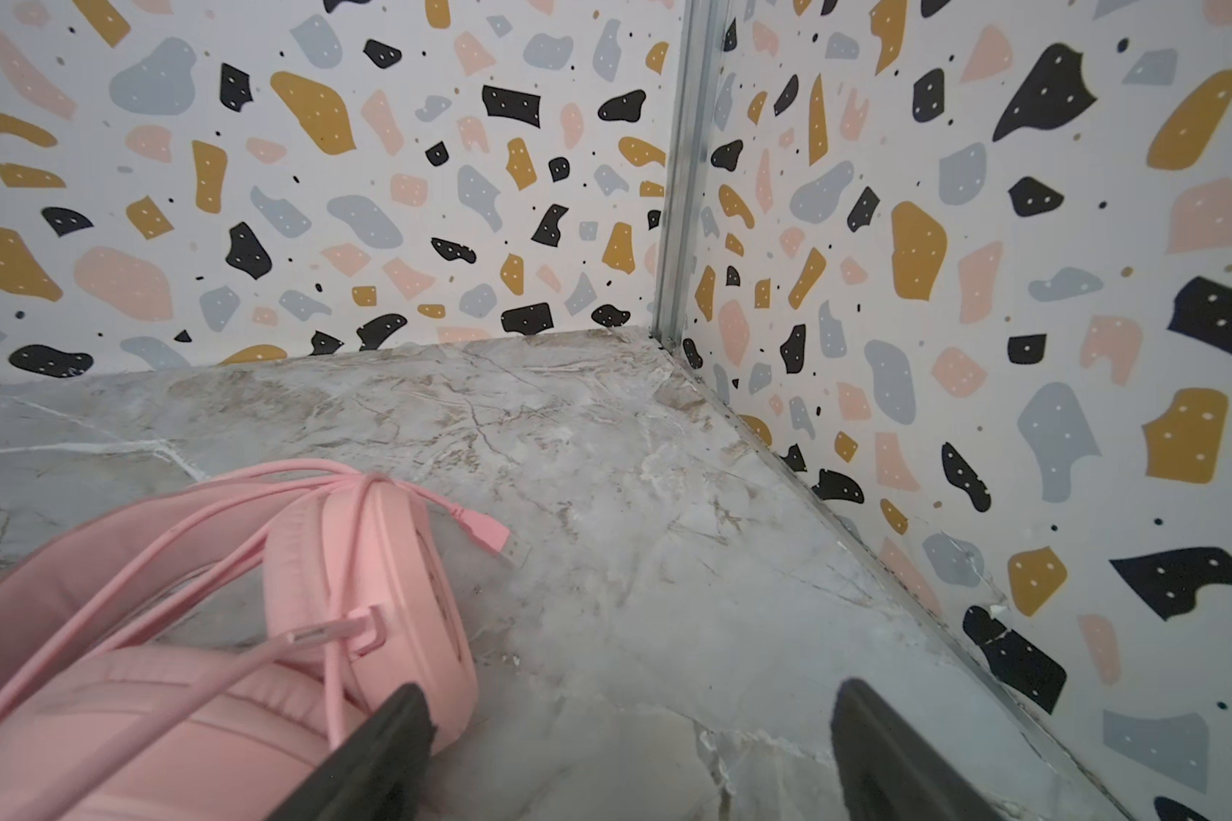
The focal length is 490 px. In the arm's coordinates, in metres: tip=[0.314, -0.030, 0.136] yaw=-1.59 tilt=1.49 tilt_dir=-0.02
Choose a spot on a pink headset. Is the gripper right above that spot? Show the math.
Pink headset: at (123, 753)
Going straight down, the gripper lands: below the image
Error right in the image ≈ -0.106 m
Error up in the image ≈ 0.003 m
Image right, in the arm's axes = (cos(yaw), sin(yaw)) = (cos(-1.59), sin(-1.59)) = (-0.019, -1.000)
Image up, in the arm's axes = (-sin(yaw), cos(yaw)) = (1.000, -0.019)
Move = error right * image right + error up * image up = -0.106 * (-0.019, -1.000) + 0.003 * (1.000, -0.019) = (0.005, 0.106) m
New position = tip + move = (0.314, -0.030) + (0.005, 0.106) = (0.319, 0.076) m
Distance to move = sqrt(0.005^2 + 0.106^2) = 0.106 m
Lined up (within 0.02 m)? 0.106 >= 0.02, so no
